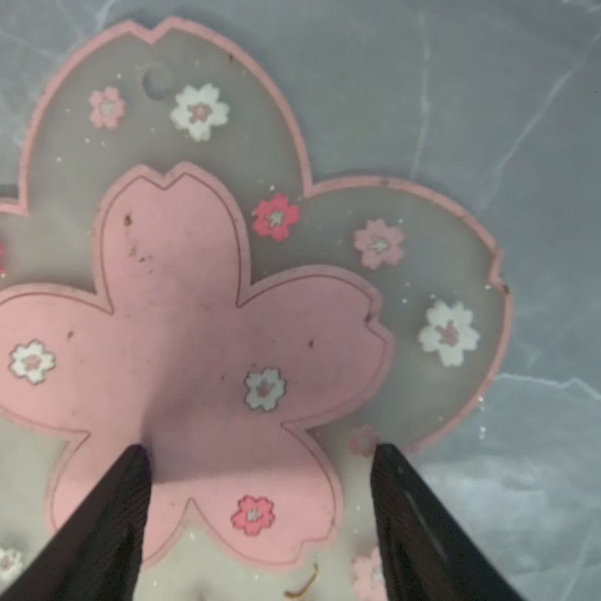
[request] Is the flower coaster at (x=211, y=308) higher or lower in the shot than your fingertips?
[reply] higher
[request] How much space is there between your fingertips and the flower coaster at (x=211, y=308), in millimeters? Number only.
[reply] 38
